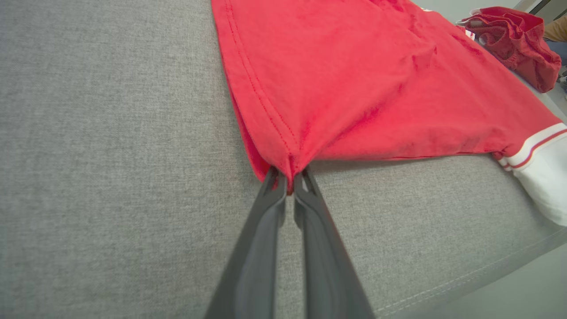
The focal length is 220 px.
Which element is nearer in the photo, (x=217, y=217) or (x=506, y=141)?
(x=217, y=217)

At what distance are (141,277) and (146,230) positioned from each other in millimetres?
21

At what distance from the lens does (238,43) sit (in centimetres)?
16.3

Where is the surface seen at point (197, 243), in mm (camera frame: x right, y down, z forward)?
(-43, 45, 106)

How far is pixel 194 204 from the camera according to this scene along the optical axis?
11.2 centimetres

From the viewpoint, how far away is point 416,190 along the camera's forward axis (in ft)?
0.54

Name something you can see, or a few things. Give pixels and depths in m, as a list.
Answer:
- red cloth (354, 88): 0.179 m

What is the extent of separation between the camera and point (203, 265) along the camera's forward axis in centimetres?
10.4

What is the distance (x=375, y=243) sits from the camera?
5.44 inches

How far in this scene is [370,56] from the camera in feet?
0.70

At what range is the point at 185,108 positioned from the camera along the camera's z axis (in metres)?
0.13

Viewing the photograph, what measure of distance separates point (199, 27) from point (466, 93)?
0.28m

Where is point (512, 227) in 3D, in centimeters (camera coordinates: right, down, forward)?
(21.5, 7.2, 19.1)

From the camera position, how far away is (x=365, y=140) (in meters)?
0.16

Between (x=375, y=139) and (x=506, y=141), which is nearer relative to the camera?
(x=375, y=139)

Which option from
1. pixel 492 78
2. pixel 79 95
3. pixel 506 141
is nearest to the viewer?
pixel 79 95

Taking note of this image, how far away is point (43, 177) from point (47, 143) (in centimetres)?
1.8

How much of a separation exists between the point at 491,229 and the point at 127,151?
281 mm
